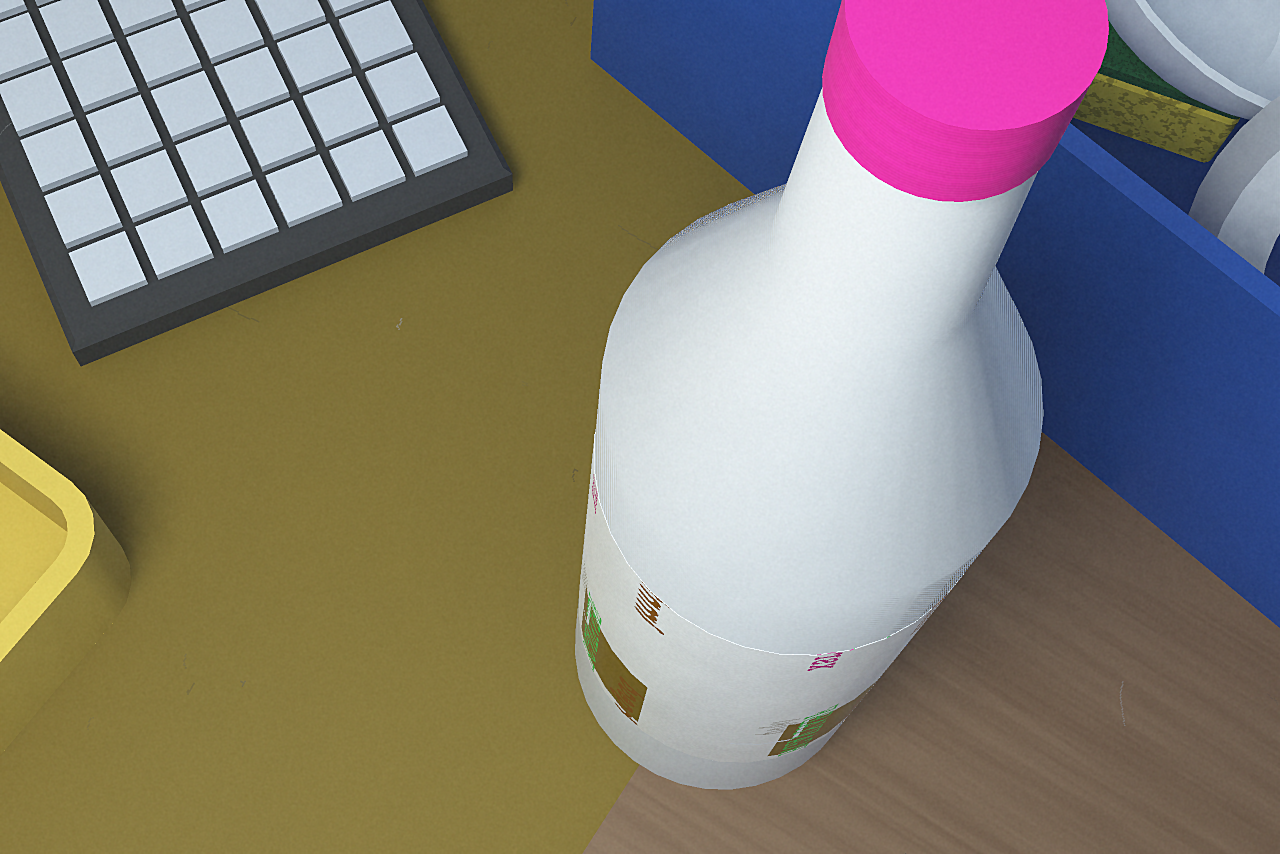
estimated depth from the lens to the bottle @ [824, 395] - 10.6 in.
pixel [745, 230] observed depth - 10.9 in.
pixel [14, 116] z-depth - 20.2 in.
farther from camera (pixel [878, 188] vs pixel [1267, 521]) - Pixel [1267, 521].
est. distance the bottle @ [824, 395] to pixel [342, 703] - 9.7 in.
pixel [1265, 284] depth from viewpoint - 15.8 in.
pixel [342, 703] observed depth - 18.9 in.
